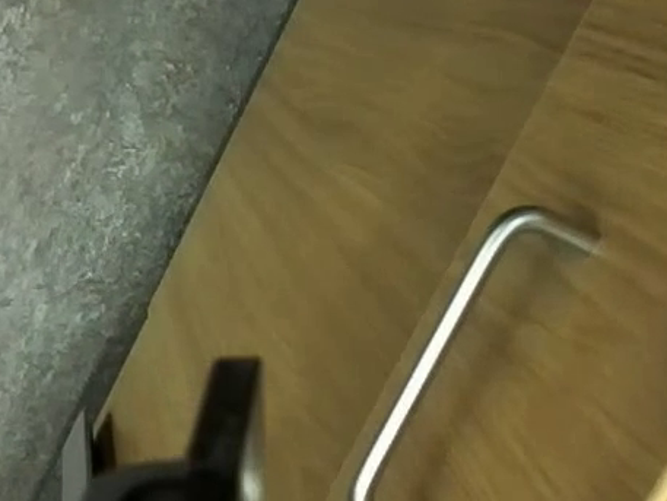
What's the distance to the silver bar handle @ 423,371 from the camera position?
approximately 32.7 centimetres
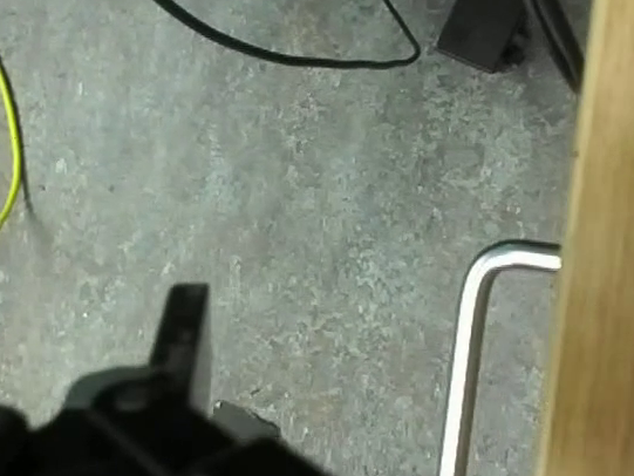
What's the distance to point 88,237 from the camera position?
approximately 121.0 centimetres
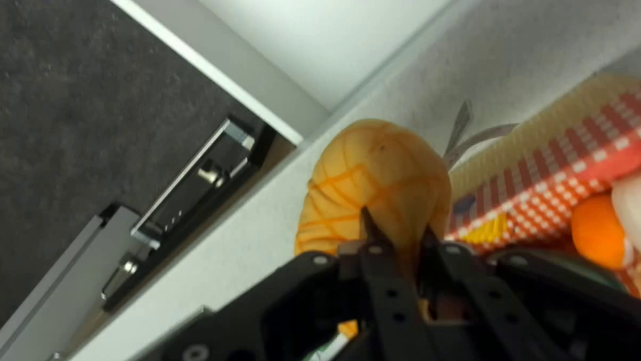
What's the distance to the plushie @ 374,167 from the camera position?
approximately 16.1 centimetres
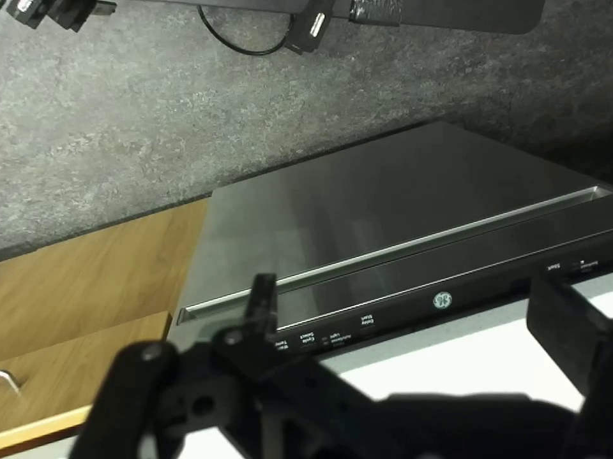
What's the distance to the wood-grained drawer @ 53,379 from the camera position?
approximately 54.6 centimetres
